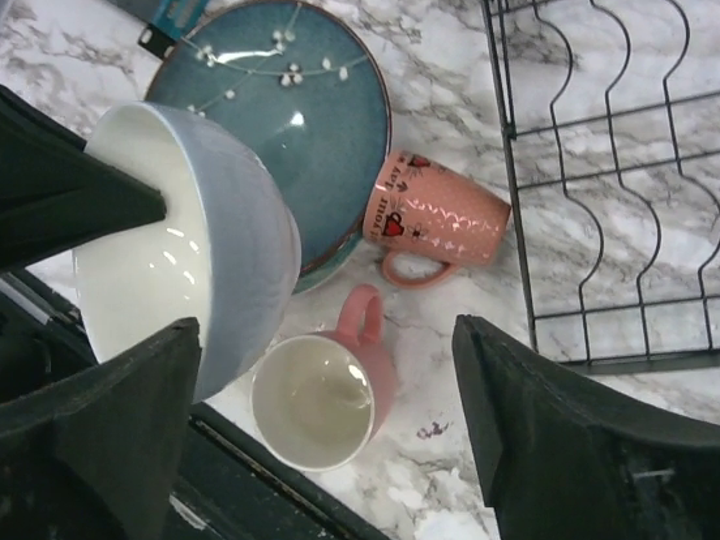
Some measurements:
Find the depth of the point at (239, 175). approximately 17 cm
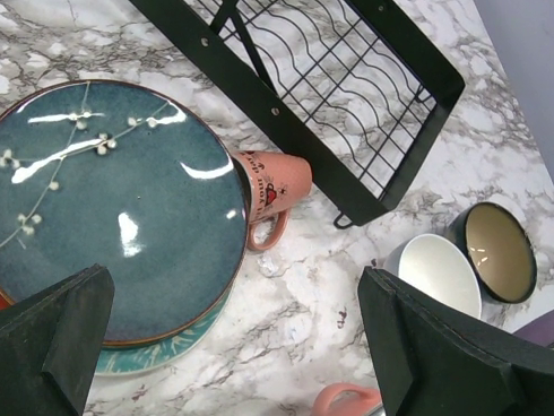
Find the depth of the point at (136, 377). approximately 35 cm
